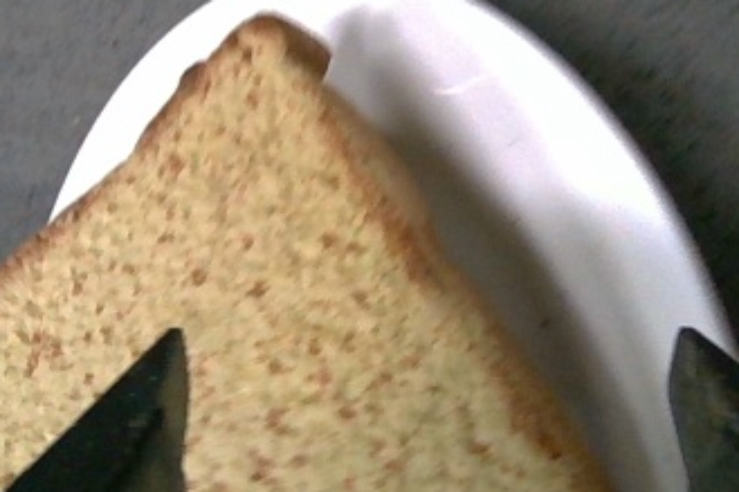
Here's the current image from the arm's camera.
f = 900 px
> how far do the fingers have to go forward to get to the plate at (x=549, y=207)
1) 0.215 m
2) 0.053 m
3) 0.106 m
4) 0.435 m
2
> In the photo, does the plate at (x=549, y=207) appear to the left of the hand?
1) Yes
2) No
2
